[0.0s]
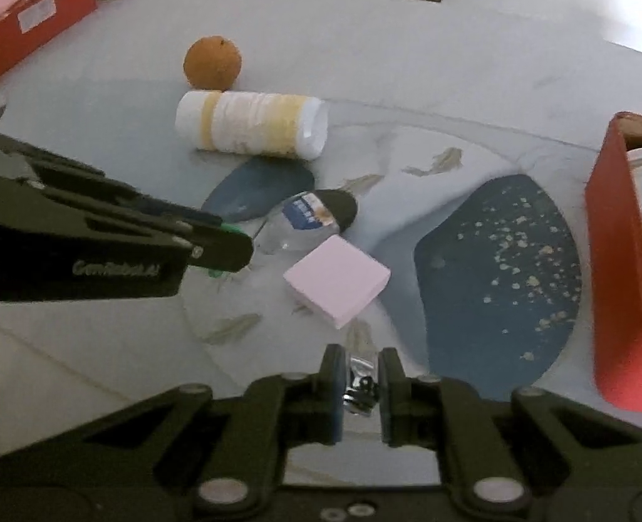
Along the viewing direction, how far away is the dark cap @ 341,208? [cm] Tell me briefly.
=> It's about 27.4 centimeters away.
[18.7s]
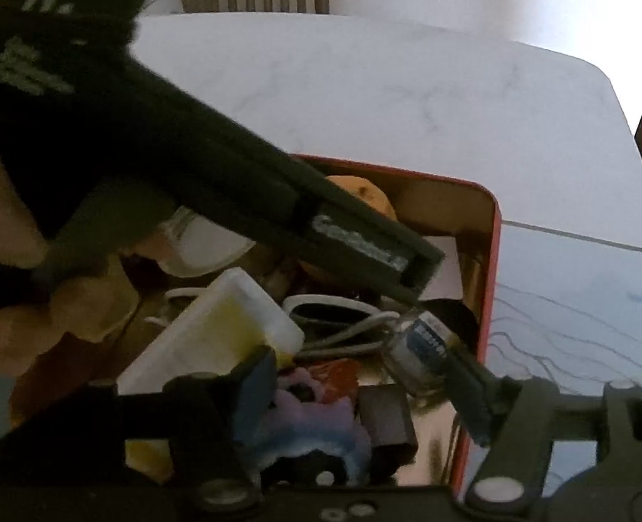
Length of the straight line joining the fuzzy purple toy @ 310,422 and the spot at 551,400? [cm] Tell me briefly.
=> 9.5 centimeters or so.
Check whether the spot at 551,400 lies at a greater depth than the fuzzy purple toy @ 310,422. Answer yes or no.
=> No.
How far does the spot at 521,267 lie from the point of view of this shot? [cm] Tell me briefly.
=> I'd say 25.4 centimeters.
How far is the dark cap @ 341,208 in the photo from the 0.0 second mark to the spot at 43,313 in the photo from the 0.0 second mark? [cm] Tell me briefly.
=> 19.9 centimeters
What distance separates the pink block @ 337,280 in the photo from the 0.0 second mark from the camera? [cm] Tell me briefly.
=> Roughly 24.4 centimeters.
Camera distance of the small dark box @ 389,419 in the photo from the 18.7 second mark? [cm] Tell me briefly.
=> Roughly 18.0 centimeters.
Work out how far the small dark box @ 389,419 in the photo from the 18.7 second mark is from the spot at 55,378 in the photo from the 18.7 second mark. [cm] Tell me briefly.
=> Straight line: 15.2 centimeters.
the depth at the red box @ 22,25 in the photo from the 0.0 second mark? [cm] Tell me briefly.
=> About 54.7 centimeters from the camera.
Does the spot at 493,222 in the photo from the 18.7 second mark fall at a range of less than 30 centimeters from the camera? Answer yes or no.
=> Yes.
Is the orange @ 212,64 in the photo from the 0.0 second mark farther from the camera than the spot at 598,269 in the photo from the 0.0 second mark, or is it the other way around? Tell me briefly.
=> That's the orange @ 212,64 in the photo from the 0.0 second mark.
